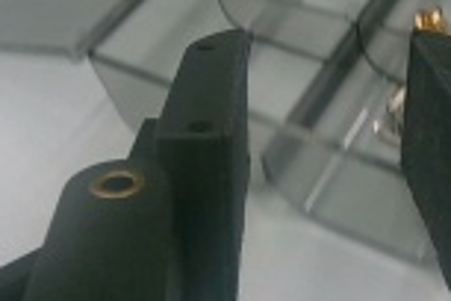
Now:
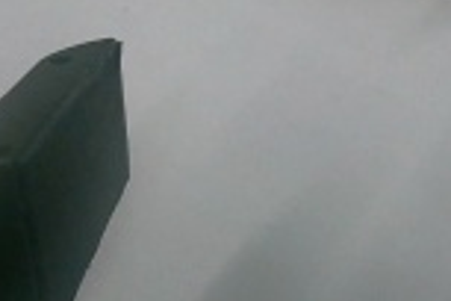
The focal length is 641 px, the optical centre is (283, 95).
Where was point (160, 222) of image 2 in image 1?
out of view
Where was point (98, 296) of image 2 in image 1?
out of view
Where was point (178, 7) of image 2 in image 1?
out of view
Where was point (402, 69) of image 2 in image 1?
out of view
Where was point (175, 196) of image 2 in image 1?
out of view
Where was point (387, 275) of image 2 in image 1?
out of view
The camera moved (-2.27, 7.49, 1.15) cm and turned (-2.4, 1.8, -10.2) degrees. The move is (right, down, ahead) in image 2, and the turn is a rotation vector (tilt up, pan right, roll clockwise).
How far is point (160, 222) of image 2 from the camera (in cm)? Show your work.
Match in image 1: out of view, so can't triangulate
Depth by eye ≈ 12.9 cm
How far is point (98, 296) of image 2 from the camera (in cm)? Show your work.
Match in image 1: out of view, so can't triangulate
Depth by eye ≈ 11.9 cm
